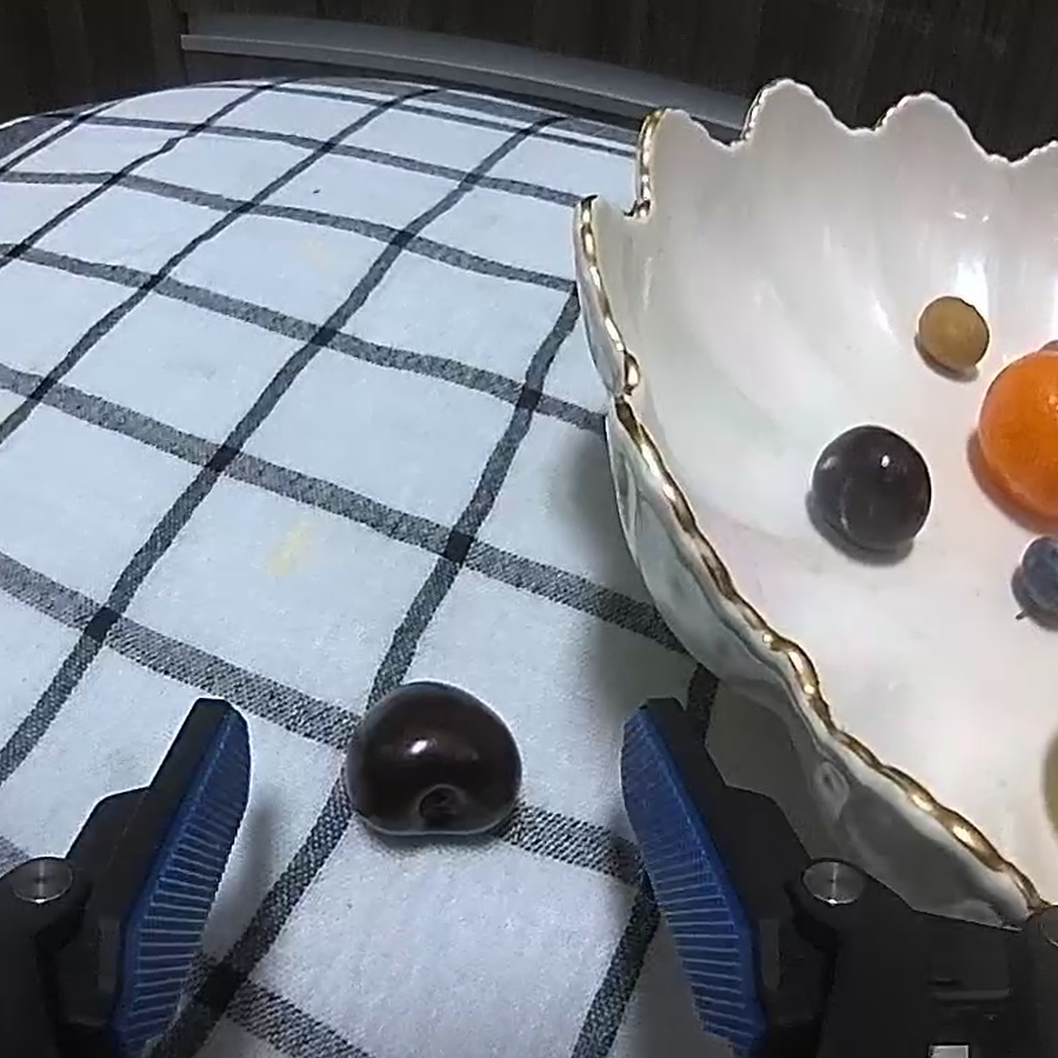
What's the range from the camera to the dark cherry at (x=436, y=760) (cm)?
13.1 cm
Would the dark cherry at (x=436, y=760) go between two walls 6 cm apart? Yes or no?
yes
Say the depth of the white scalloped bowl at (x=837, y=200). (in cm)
23.2 cm
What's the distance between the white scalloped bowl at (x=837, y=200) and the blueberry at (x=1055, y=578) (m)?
0.134 m
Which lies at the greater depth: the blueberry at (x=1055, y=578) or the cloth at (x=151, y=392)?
the cloth
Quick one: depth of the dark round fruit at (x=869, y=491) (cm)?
16.9 cm
